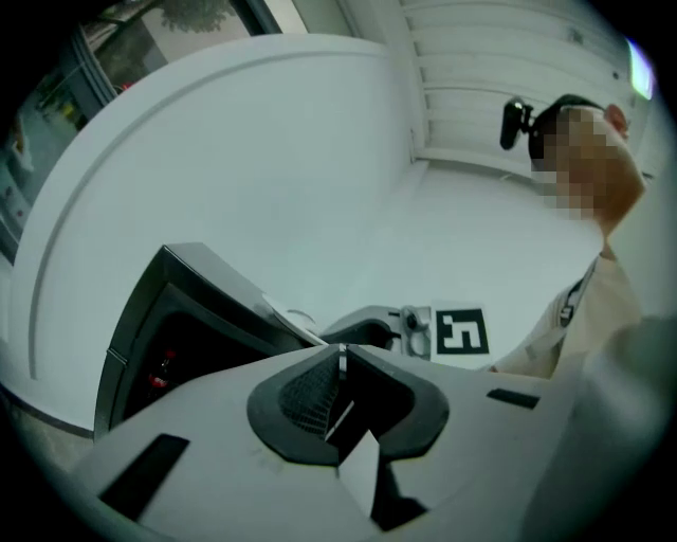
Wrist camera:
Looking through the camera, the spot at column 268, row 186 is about 443mm away.
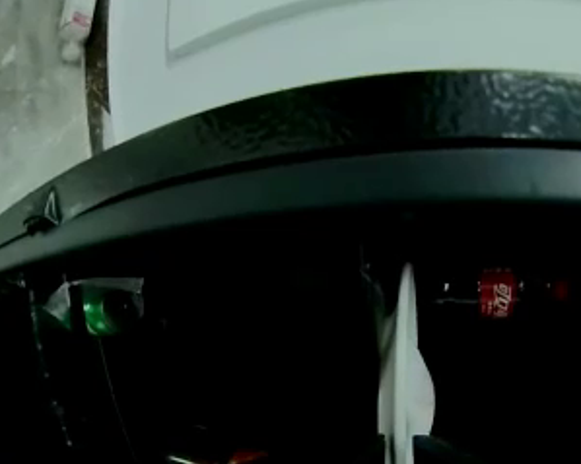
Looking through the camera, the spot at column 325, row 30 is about 416mm away.
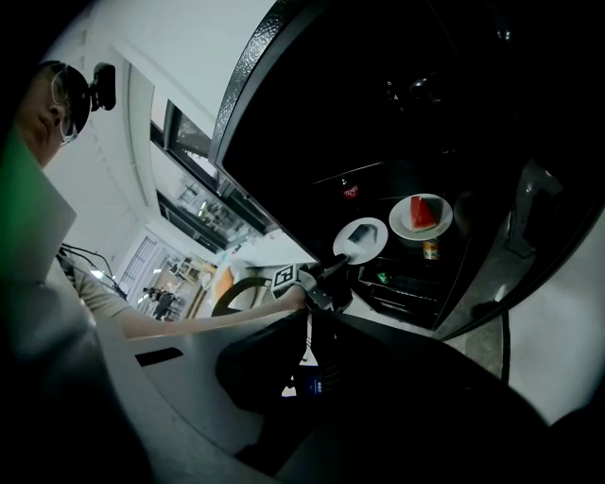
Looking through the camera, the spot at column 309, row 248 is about 376mm away.
